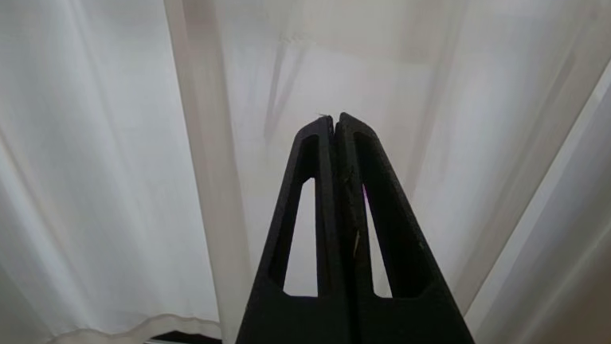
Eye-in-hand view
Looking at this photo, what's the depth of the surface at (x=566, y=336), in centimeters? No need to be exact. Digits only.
71
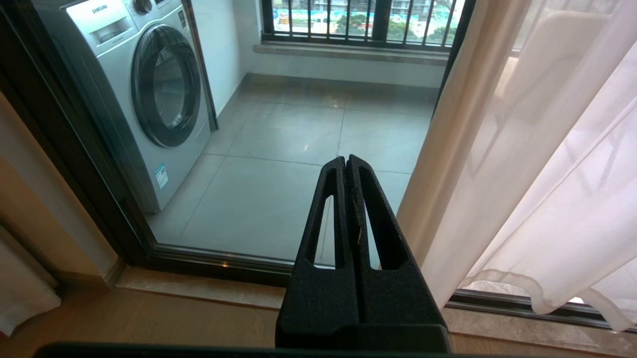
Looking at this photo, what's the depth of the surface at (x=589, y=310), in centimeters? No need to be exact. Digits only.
108
